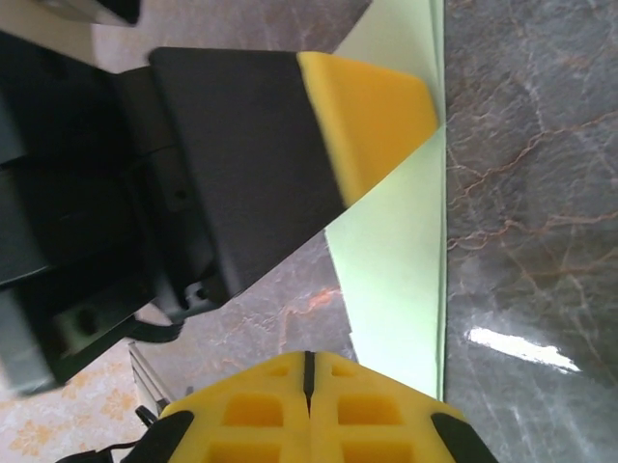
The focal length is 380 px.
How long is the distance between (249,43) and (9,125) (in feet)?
0.443

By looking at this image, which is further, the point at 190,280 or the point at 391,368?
the point at 391,368

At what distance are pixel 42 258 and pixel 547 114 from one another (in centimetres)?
10.5

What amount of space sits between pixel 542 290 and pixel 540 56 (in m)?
0.054

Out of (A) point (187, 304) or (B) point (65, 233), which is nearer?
(B) point (65, 233)

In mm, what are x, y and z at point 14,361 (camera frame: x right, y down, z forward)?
(-55, 24, 69)

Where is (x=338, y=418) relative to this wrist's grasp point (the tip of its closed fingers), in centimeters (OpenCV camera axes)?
(0.4, -0.4, -3.1)

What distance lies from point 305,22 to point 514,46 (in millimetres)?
83

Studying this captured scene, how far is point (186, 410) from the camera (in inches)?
2.50

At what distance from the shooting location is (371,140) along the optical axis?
0.087 m

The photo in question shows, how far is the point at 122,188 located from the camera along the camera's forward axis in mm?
91

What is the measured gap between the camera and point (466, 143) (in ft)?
0.325

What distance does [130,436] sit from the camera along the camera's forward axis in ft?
2.232

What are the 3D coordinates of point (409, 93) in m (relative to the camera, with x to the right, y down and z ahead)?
(0.025, -0.035, 0.096)

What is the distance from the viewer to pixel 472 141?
9.8cm

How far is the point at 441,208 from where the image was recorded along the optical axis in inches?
4.28

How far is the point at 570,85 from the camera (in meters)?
0.079

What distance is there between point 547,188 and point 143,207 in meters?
0.096

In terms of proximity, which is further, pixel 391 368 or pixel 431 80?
pixel 391 368

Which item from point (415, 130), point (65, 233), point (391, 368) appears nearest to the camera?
point (65, 233)

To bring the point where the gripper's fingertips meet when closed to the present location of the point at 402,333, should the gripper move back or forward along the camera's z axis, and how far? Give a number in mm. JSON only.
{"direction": "forward", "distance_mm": 36}

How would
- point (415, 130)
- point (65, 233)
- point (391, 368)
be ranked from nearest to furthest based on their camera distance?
point (65, 233), point (415, 130), point (391, 368)

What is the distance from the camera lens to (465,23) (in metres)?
0.094

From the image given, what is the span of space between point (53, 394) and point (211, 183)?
72.0cm

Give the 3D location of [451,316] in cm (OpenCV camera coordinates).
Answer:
(4.1, 2.6, 11.2)

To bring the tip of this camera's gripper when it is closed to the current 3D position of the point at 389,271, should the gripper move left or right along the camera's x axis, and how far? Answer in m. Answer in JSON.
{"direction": "right", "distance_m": 0.026}

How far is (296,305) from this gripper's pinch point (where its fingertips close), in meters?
0.090
